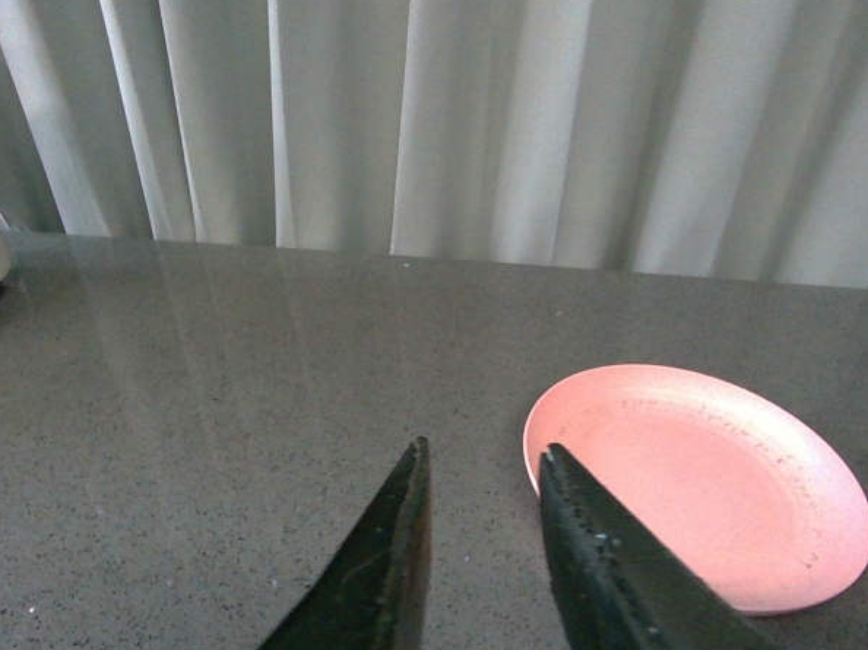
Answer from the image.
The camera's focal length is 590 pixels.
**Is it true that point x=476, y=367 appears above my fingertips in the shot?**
Yes.

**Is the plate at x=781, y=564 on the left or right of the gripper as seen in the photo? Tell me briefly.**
Looks like right.

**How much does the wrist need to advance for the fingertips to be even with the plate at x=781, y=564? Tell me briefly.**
Estimated 0.165 meters.

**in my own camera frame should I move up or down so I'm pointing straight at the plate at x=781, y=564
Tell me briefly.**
Camera frame says down.

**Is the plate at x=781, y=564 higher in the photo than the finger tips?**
No.

